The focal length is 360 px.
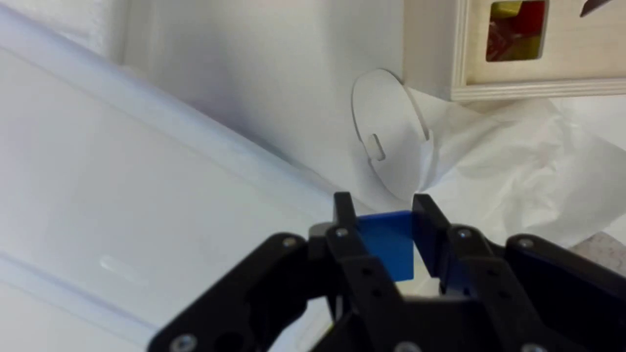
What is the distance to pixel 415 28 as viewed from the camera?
1.038 feet

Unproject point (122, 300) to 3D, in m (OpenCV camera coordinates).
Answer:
(-0.163, 0.104, 0.304)

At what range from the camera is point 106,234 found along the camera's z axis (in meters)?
0.29

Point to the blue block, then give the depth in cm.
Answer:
[390, 246], 17.0 cm

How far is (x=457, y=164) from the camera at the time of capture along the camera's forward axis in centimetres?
30.8

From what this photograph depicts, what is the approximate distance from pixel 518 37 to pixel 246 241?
0.27 m

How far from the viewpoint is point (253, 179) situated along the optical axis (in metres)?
0.27

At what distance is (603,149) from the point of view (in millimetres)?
322

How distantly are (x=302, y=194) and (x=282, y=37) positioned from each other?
16.9 centimetres

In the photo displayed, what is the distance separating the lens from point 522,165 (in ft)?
1.06

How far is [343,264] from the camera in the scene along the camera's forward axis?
102 millimetres

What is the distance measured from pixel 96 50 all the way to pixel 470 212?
36.9 cm

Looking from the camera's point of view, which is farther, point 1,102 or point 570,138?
point 570,138

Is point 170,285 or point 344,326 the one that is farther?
point 170,285

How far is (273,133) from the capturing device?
37.5cm

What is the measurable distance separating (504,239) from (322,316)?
0.19 meters

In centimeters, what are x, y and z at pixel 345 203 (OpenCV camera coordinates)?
(1.3, 1.1, 15.6)

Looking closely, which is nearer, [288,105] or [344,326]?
[344,326]
